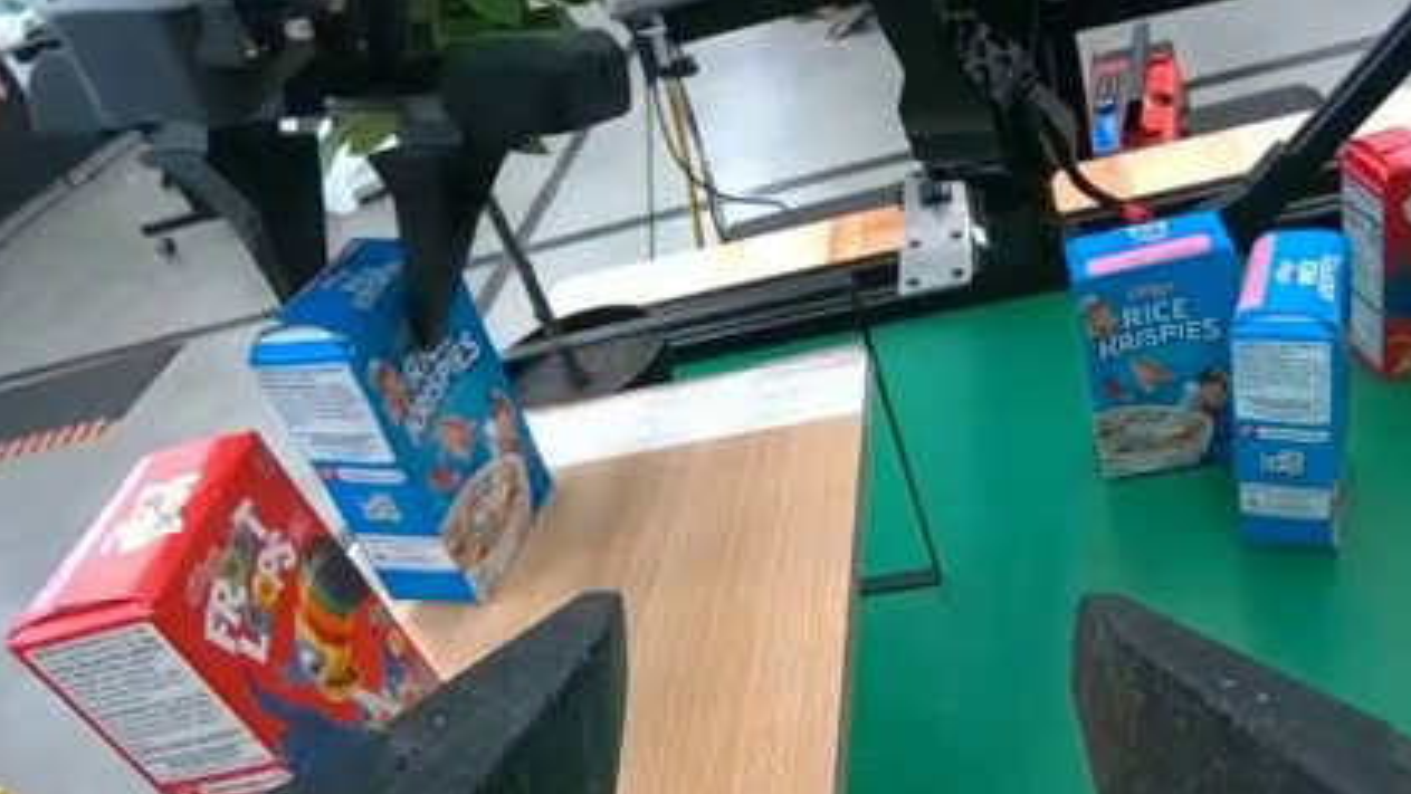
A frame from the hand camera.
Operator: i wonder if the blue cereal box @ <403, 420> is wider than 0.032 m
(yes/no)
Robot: yes
